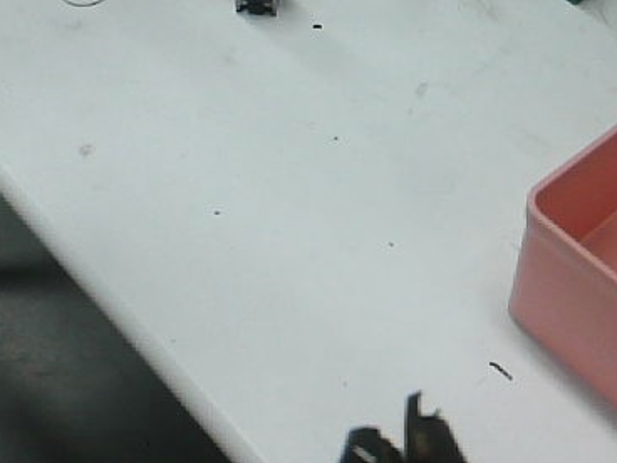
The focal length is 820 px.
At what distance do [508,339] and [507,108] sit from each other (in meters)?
0.182

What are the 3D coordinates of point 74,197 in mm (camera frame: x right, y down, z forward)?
(-138, -20, 509)

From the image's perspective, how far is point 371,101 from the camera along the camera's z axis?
563 mm

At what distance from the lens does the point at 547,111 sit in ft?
1.838

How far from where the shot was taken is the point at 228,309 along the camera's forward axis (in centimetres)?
46.7

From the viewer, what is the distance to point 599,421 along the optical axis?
0.428 m

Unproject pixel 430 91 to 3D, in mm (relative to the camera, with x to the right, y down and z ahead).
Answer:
(84, -97, 570)

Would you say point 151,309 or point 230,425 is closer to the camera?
point 230,425

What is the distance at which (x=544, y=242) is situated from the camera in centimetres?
39.0

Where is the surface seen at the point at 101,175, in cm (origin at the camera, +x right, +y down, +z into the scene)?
(-12.5, -3.4, 52.0)

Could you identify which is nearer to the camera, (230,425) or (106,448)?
(230,425)

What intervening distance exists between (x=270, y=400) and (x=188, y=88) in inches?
9.16

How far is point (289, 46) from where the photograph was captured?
59.2cm

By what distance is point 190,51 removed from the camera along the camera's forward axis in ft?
1.920

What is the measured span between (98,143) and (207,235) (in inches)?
3.90

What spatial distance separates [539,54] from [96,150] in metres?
0.314

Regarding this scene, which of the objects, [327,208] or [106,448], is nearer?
[327,208]

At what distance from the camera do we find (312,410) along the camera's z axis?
1.416ft

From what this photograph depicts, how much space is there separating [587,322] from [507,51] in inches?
10.31

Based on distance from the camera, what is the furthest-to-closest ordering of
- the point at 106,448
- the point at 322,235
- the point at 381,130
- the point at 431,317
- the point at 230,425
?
the point at 106,448, the point at 381,130, the point at 322,235, the point at 431,317, the point at 230,425

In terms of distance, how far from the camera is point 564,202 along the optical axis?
426mm

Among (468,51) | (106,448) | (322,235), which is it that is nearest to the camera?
(322,235)

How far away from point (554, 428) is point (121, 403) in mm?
944
